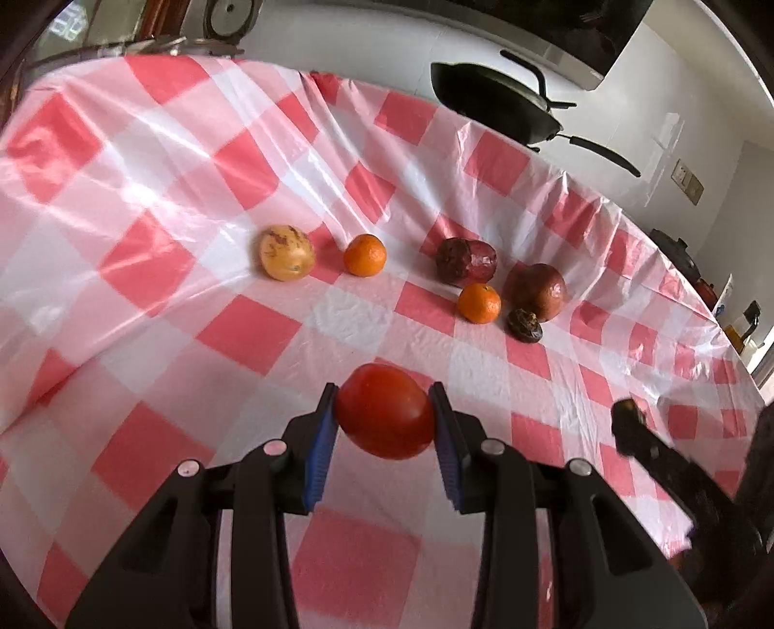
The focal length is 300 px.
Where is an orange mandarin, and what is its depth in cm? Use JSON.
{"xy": [480, 303], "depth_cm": 26.5}
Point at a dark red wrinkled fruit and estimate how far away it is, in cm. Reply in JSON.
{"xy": [467, 262], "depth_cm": 28.8}
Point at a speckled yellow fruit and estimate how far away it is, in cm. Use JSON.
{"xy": [286, 251], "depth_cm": 21.1}
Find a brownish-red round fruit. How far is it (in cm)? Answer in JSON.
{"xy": [537, 291], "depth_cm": 28.8}
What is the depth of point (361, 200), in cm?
30.0
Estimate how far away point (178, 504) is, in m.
0.049
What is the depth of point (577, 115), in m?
0.601
